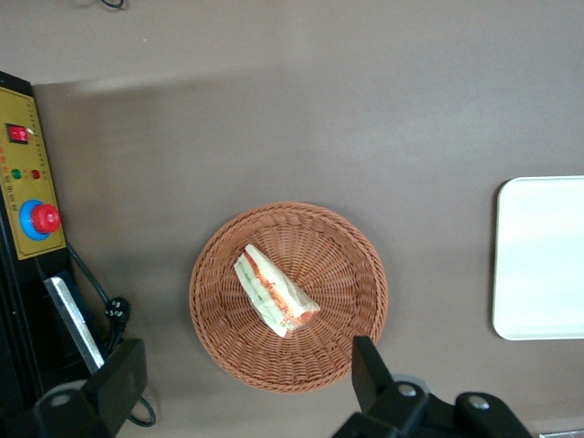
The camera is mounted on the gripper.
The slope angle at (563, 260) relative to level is 1 degree.
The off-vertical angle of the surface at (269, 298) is 44 degrees.
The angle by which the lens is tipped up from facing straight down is 7 degrees.
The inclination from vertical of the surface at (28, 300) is 3 degrees.
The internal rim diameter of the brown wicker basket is 27 cm.
